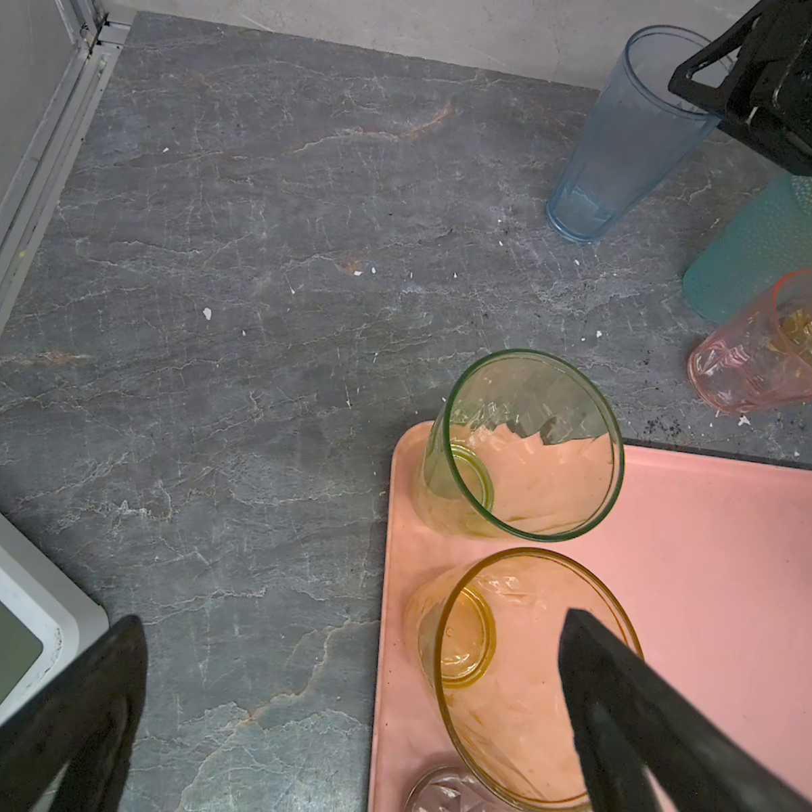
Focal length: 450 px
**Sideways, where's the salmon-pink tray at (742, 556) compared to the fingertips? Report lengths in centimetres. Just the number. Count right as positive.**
+29.0

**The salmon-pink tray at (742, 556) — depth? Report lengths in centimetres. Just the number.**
33.7

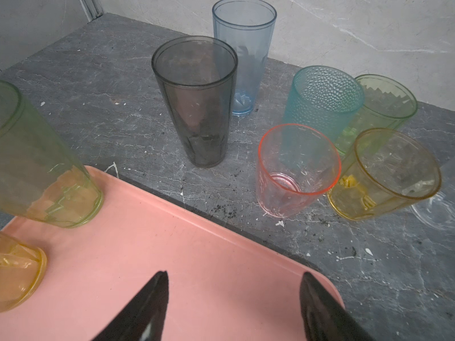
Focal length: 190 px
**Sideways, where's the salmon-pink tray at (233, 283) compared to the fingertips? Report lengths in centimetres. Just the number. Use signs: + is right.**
+0.2

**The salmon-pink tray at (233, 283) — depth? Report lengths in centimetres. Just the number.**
21.1

